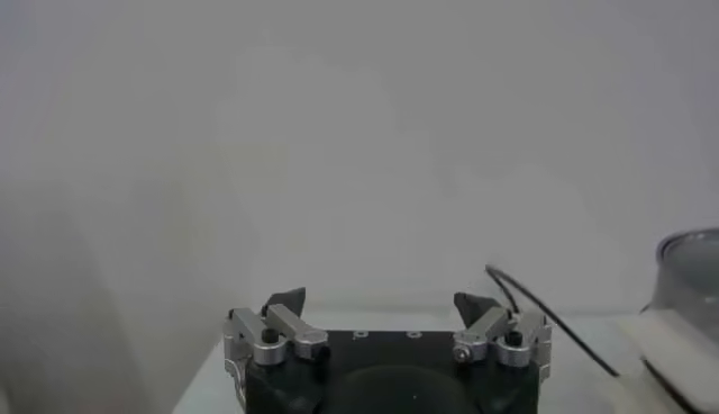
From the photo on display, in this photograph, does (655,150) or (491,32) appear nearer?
(491,32)

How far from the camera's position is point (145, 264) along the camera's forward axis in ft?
1.882

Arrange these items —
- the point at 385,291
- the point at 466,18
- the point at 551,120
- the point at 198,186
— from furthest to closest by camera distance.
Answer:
1. the point at 385,291
2. the point at 198,186
3. the point at 551,120
4. the point at 466,18

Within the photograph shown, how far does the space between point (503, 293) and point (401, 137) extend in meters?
0.295

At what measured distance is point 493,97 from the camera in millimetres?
492

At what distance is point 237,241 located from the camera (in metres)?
0.563

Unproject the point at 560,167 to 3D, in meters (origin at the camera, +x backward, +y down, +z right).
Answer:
(-0.521, -0.059, 0.282)

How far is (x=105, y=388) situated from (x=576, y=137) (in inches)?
34.02

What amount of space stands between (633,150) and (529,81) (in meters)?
0.181

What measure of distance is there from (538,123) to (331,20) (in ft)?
1.007

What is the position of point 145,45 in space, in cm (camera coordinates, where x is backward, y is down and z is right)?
(-48.0, -21.3, -28.3)

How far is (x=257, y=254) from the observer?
56.9 cm

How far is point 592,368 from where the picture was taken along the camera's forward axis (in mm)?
469

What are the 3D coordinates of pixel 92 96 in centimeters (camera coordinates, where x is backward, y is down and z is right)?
(-49.8, -15.3, -36.6)

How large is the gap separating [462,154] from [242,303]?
1.344ft

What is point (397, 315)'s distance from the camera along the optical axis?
1.891ft

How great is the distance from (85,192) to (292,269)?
0.324m

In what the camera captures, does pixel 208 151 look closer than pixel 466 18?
No

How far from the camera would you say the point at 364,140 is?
51.5cm

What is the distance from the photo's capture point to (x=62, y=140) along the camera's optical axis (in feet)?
1.697

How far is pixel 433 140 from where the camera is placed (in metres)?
0.512

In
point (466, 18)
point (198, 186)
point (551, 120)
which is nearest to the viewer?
point (466, 18)
